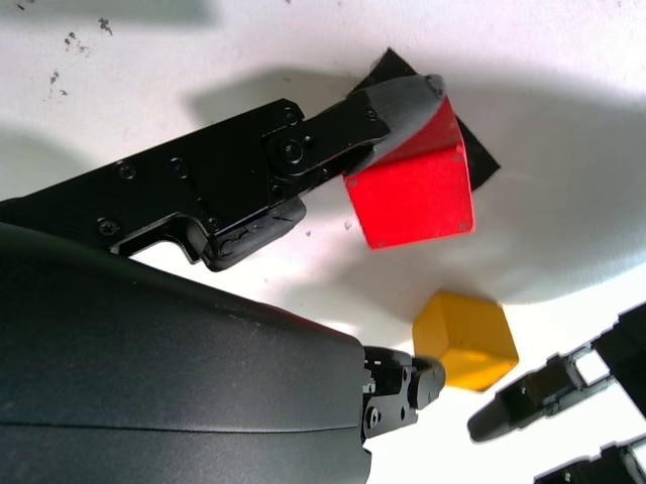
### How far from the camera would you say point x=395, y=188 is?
15.6 cm

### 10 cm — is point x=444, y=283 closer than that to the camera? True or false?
False

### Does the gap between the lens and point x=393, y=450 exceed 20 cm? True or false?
True

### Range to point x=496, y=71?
17.0 cm

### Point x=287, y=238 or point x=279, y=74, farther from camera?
Point x=287, y=238

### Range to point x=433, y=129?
15.2 cm

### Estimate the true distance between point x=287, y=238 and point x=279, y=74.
9.8 cm

